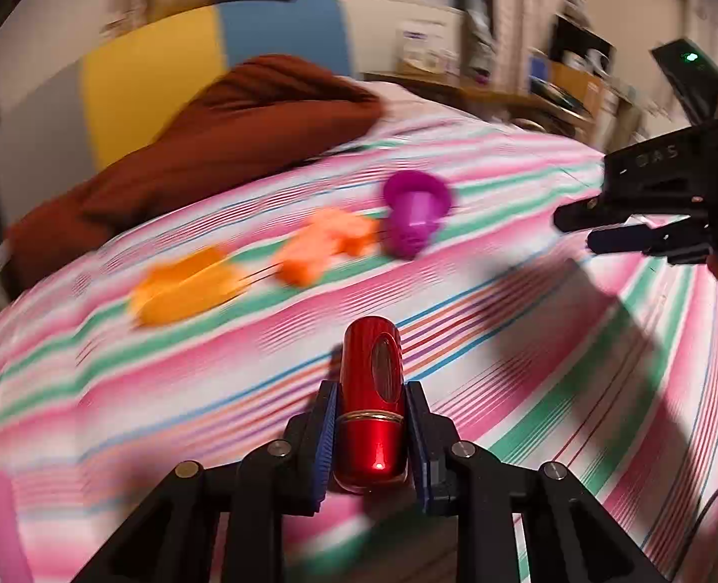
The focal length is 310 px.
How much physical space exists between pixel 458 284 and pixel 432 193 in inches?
2.54

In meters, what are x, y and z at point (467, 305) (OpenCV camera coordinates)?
(0.063, 0.007, 0.171)

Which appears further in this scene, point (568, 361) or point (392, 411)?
point (568, 361)

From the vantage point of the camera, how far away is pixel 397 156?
325mm

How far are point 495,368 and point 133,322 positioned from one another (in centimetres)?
21.7

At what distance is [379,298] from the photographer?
175 mm

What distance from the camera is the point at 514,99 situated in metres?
0.810

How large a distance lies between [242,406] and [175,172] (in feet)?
0.799

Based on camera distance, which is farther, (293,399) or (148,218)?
(148,218)

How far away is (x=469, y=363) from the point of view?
0.469ft

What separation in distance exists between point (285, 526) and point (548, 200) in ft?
1.134

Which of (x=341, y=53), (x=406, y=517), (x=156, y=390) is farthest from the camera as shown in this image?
(x=341, y=53)

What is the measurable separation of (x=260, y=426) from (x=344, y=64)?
95.3 cm

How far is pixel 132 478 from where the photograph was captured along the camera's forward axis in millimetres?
94

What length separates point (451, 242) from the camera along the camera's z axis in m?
0.215

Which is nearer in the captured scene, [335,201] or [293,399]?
[293,399]

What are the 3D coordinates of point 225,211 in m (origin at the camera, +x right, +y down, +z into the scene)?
(-0.118, -0.072, 0.248)

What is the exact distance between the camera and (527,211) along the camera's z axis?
25.1 cm

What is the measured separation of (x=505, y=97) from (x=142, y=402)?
1.125 m

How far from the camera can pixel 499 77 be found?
1.115 metres

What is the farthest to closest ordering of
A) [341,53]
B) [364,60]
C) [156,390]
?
[364,60] → [341,53] → [156,390]

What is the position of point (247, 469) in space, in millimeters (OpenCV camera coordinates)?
(-28, 44, 64)

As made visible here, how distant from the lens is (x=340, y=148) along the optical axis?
33.9cm
